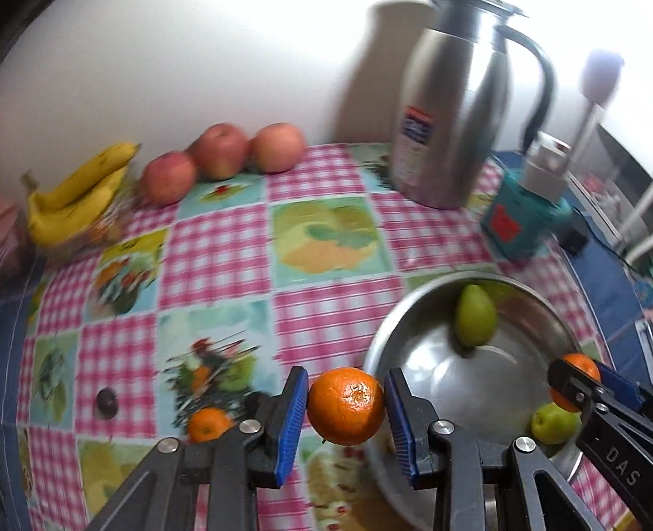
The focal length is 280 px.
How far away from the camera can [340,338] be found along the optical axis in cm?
23.0

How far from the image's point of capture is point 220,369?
0.214m

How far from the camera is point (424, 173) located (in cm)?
29.9

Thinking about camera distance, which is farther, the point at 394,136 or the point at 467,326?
the point at 394,136

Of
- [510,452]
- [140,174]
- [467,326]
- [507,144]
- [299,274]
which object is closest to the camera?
[510,452]

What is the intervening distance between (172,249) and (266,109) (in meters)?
0.232

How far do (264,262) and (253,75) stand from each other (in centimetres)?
26.2

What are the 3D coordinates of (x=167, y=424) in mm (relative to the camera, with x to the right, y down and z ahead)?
(-141, 131, 183)

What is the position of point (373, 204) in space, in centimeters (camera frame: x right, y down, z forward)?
(5.6, -7.4, 32.6)

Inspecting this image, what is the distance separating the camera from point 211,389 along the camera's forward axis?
20.4 cm

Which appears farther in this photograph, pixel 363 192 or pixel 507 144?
pixel 507 144

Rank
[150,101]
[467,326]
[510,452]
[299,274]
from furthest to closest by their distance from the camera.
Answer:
1. [150,101]
2. [299,274]
3. [467,326]
4. [510,452]

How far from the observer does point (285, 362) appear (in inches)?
8.58

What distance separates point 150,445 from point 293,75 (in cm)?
45.2

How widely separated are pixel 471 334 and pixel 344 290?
4.77 inches

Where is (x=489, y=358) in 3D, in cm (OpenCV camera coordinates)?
(15.1, 8.3, 21.5)

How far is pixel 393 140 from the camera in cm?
31.7

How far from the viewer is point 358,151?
0.399 meters

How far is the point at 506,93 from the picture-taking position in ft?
0.703

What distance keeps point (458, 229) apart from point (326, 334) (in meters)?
0.203

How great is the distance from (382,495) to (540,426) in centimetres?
14.8

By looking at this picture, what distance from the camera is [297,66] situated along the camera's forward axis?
308 millimetres

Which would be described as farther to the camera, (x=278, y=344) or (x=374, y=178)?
(x=374, y=178)
